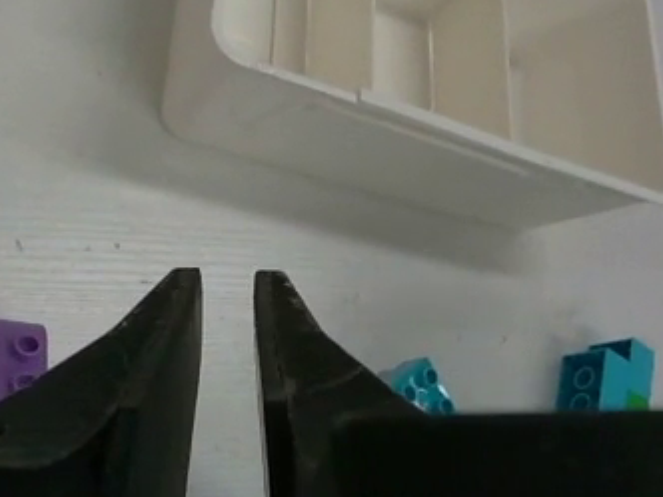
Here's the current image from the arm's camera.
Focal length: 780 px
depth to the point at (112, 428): 2.9 inches
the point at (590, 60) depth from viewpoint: 18.7 inches
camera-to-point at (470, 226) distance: 18.3 inches
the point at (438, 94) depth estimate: 18.3 inches
